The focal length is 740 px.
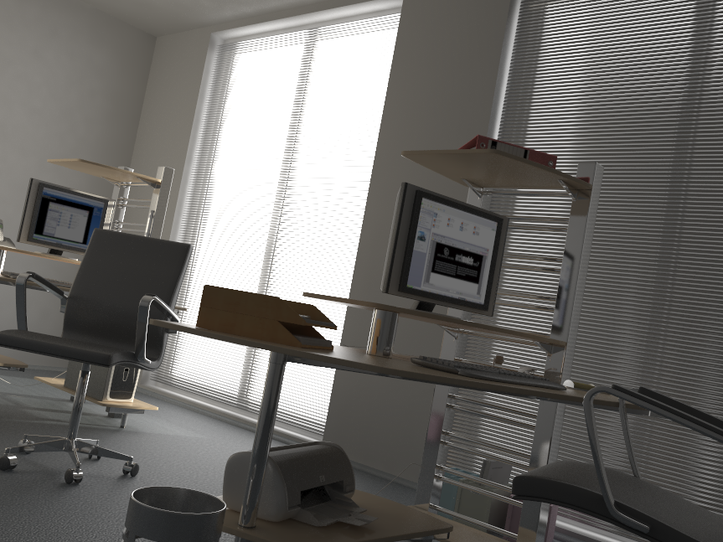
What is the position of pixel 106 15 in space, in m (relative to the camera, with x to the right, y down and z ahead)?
(-2.12, -2.13, 6.21)

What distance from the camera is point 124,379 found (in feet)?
13.9

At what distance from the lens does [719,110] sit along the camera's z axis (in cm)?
340

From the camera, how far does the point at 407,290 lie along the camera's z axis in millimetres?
2473

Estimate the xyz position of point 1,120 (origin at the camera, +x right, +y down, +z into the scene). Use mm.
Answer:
(-2732, -1143, 5654)

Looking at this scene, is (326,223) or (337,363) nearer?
(337,363)

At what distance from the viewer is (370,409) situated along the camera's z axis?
4.32 metres

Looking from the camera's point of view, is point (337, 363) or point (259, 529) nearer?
point (337, 363)

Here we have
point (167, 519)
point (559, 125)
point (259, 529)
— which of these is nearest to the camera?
point (167, 519)

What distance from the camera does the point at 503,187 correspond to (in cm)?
296

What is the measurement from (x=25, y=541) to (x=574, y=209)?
7.05 ft

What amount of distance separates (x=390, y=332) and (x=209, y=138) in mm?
4126

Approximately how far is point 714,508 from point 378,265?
219cm

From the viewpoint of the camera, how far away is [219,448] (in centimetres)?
414

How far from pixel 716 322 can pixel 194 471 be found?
2468 millimetres

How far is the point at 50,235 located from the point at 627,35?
3372 millimetres

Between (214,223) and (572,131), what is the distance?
9.49 ft

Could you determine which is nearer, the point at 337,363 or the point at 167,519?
the point at 167,519

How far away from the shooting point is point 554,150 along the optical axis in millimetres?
3918

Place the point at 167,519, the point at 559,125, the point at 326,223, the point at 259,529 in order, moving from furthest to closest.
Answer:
the point at 326,223 → the point at 559,125 → the point at 259,529 → the point at 167,519

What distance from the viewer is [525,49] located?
414 cm

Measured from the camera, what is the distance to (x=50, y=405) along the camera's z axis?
14.8 ft

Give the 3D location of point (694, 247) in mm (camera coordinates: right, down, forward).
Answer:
(1513, -106, 3363)
